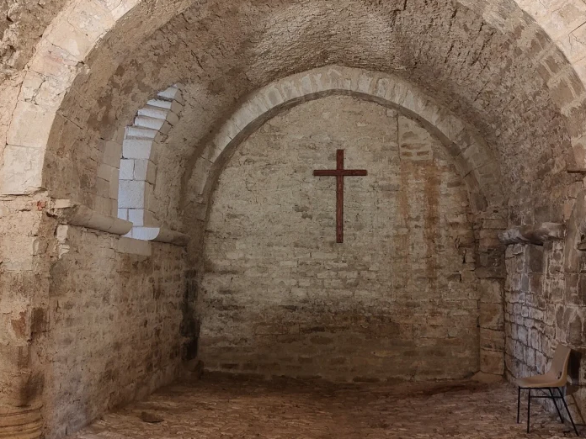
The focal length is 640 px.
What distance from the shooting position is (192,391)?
245 inches

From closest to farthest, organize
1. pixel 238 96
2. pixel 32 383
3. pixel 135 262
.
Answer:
pixel 32 383
pixel 135 262
pixel 238 96

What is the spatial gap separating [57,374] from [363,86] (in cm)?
435

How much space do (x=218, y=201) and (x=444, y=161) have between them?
262 cm

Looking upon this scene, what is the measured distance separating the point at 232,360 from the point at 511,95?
13.6 feet

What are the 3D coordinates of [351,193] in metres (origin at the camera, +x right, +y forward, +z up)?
(0.67, 7.30, 0.31)

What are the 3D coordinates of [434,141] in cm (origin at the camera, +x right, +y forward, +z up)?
(160, 720, 88)

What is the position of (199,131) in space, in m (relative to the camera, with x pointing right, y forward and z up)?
(-0.94, 6.46, 0.89)

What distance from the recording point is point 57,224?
3.99 meters

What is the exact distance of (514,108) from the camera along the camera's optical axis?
523 cm

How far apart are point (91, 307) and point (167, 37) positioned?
6.70ft

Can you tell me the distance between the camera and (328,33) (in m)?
5.81

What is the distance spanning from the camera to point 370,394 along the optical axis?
6.46 m

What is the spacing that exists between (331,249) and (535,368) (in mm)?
2544

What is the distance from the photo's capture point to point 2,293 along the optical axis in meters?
3.80

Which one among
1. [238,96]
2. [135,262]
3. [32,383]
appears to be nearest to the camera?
[32,383]

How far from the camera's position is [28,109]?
3.81 metres

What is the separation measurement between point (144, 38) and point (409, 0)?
6.76ft

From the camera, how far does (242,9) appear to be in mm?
4908

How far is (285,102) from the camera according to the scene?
6966 millimetres

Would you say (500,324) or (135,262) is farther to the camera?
(500,324)

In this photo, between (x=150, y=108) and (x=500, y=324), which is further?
(x=500, y=324)

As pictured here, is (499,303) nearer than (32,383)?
No
